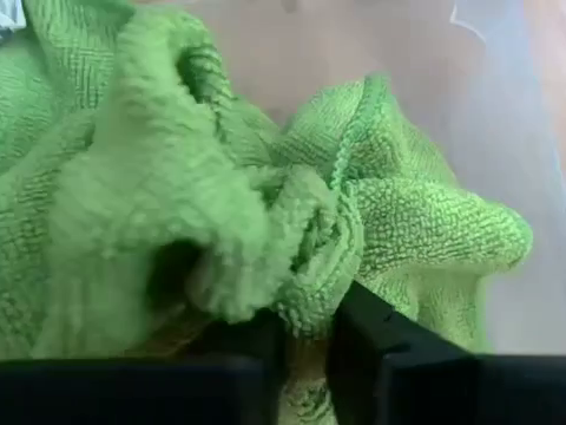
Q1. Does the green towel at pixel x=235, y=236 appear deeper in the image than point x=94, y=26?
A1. nope

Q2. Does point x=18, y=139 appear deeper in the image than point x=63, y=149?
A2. yep

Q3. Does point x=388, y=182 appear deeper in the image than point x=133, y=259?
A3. yep

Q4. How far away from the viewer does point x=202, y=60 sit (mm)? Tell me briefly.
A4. About 99 millimetres.

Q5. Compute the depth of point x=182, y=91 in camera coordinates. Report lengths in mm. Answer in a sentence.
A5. Point x=182, y=91 sits about 86 millimetres away.

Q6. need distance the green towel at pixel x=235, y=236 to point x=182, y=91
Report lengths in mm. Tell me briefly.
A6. Around 38 millimetres, point to point.

